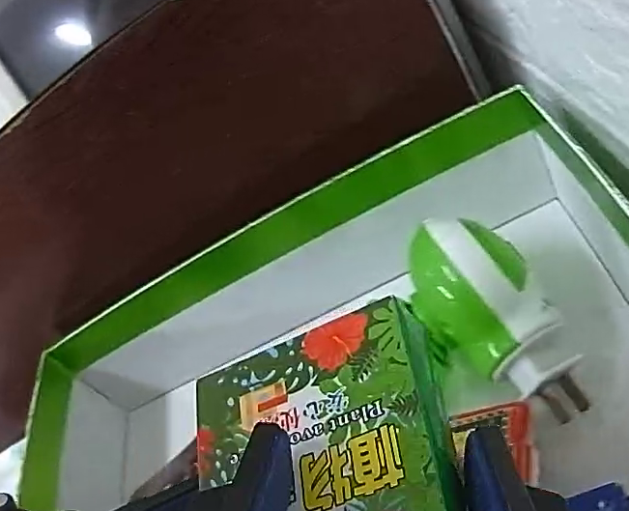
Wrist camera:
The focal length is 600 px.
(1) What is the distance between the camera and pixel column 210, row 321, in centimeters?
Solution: 29.0cm
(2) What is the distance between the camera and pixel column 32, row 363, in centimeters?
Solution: 30.8cm
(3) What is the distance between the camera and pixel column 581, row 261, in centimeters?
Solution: 23.6cm
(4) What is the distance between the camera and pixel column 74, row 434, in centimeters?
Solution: 28.2cm
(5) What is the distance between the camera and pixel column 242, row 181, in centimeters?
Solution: 26.5cm
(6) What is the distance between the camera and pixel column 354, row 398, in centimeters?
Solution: 12.8cm
